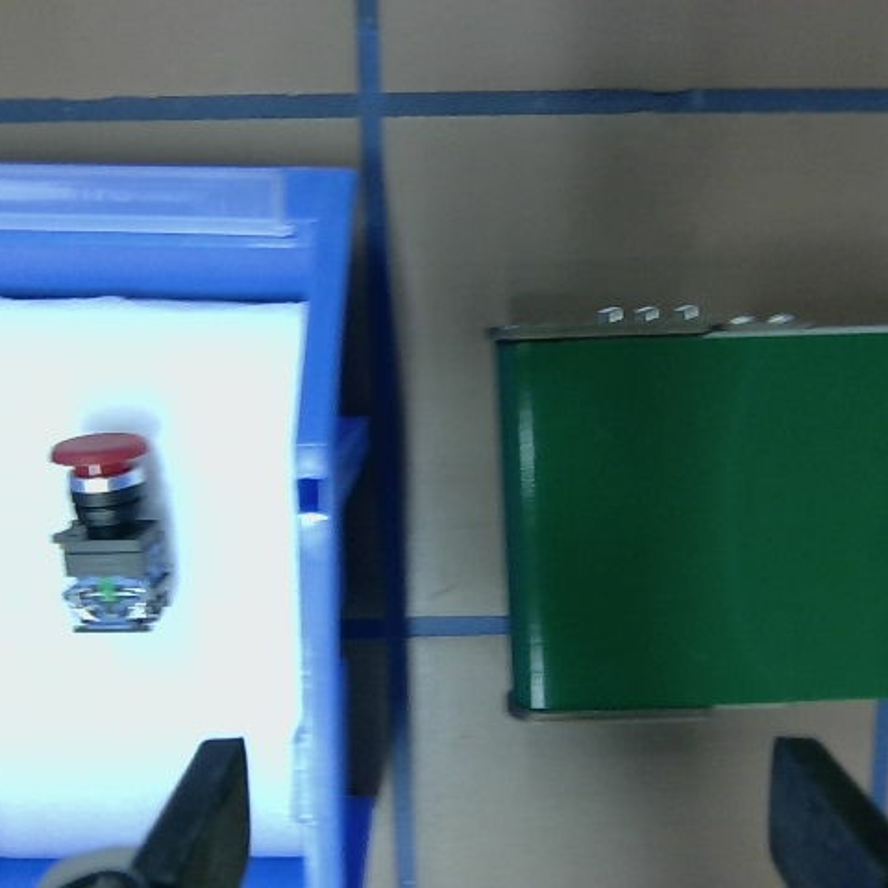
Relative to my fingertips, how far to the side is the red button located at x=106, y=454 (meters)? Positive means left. +0.158
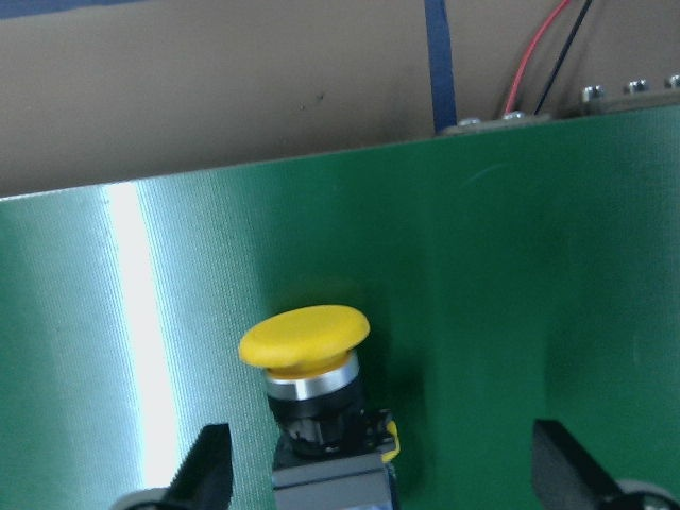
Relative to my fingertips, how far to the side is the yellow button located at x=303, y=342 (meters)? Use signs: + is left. +0.023
